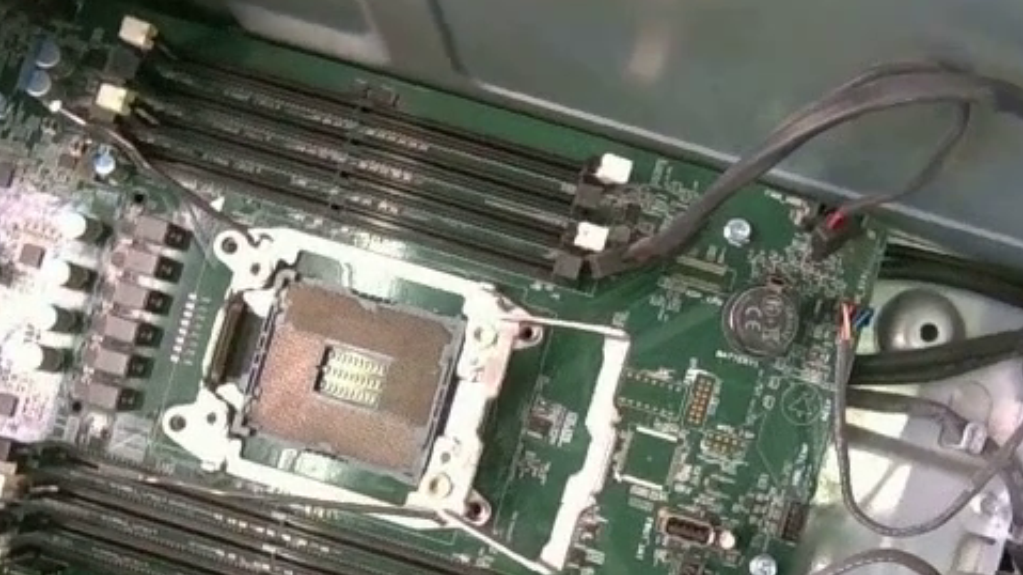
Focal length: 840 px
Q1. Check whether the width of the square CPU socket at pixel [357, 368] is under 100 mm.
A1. Yes.

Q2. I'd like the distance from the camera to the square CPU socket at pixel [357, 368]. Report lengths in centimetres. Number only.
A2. 25.3

